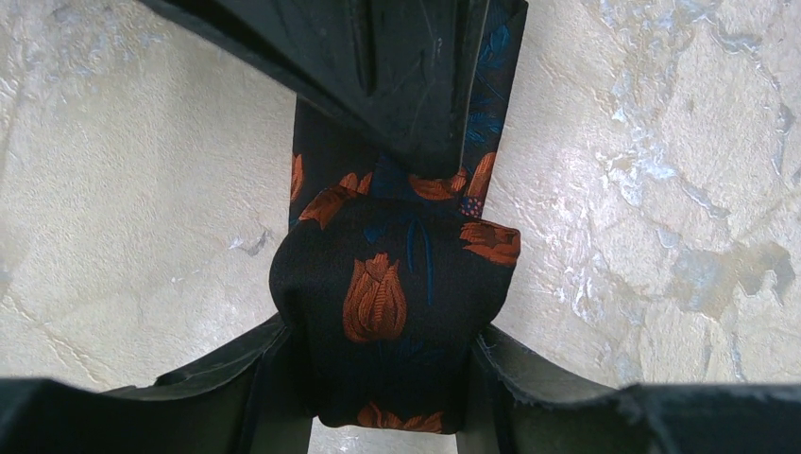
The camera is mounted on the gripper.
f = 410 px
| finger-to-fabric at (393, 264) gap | 1.7 inches |
